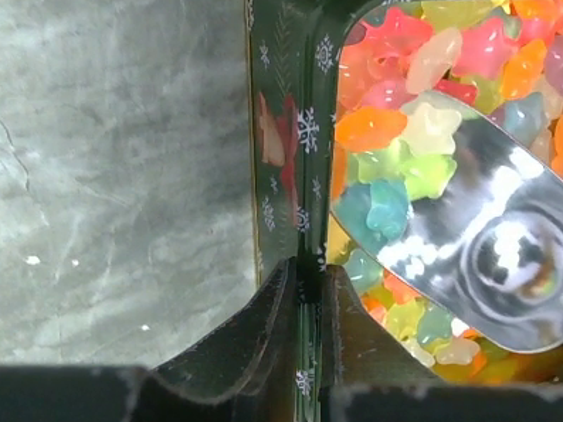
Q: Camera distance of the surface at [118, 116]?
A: Somewhere near 153 mm.
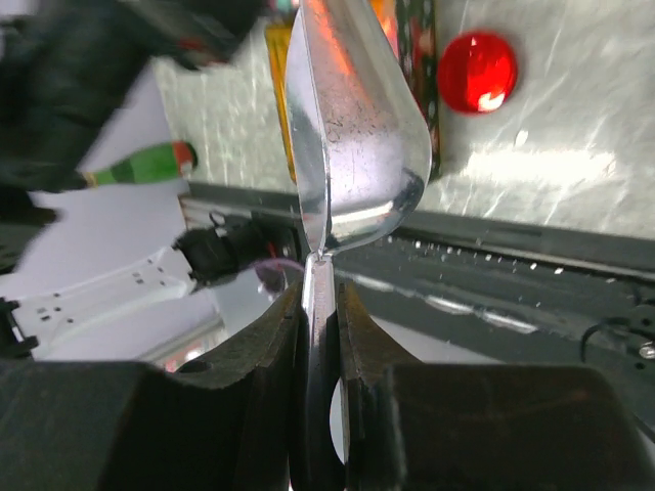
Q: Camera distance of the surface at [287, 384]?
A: Somewhere near 93 mm.
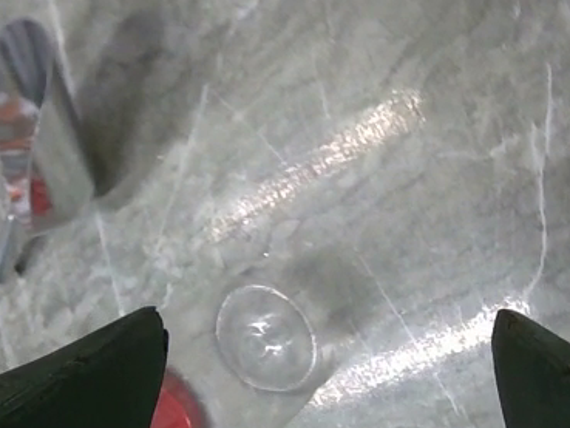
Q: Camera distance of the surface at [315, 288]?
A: Somewhere near 284 mm.
